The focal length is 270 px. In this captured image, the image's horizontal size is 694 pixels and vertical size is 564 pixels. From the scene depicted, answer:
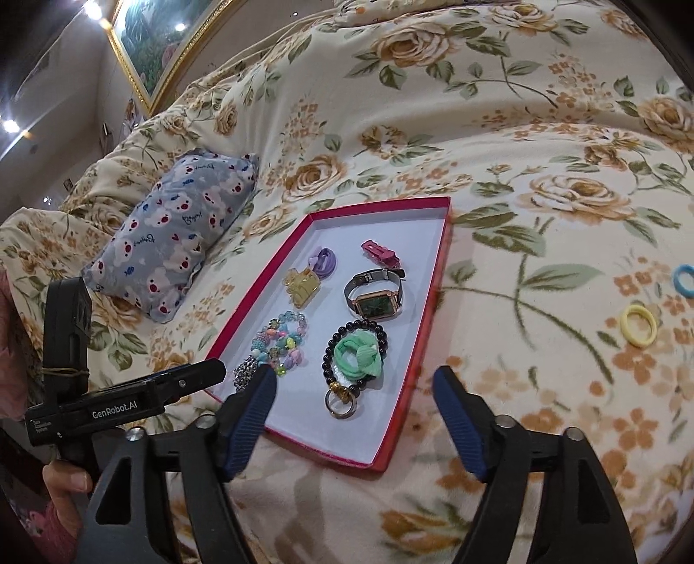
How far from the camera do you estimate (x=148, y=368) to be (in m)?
0.41

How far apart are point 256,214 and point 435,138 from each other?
0.49 metres

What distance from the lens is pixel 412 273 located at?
0.859ft

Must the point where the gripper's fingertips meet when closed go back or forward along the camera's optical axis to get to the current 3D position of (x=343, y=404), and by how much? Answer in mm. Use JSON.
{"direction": "forward", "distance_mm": 64}

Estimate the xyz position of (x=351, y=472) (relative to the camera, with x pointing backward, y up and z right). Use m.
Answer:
(-0.146, -0.112, -0.001)

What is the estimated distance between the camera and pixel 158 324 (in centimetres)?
51.1

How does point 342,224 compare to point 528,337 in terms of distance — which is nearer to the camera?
point 528,337

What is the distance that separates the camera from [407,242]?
29.8 cm

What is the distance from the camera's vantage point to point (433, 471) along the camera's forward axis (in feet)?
0.42

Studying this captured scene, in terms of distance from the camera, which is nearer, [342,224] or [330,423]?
[330,423]

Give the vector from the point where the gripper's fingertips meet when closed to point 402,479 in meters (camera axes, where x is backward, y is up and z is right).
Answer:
(-0.003, -0.073, 0.029)

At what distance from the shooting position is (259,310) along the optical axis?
0.32 meters

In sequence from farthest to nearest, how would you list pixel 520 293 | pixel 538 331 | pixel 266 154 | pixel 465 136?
pixel 266 154 → pixel 465 136 → pixel 520 293 → pixel 538 331

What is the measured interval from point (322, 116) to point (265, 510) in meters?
0.68

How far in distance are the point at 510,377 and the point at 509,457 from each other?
0.359 feet

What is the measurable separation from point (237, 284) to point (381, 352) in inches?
12.78

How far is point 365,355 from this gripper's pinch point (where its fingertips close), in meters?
0.06

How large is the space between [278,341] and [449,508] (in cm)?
20.3

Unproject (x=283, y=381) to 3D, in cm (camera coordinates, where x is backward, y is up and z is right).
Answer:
(-23.3, -7.7, -6.4)

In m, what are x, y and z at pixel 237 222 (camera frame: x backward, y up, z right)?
(-0.693, 0.213, -0.327)

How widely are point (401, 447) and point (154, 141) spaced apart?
1078 millimetres

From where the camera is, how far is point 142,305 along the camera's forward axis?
50.7cm

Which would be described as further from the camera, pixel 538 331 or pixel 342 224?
pixel 342 224

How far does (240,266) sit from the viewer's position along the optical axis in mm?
492

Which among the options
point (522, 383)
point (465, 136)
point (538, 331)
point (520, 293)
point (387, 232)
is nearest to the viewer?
point (522, 383)

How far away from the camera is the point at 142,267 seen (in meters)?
0.49

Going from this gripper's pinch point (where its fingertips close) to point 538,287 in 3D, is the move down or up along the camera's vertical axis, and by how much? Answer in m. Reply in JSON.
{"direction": "up", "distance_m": 0.045}
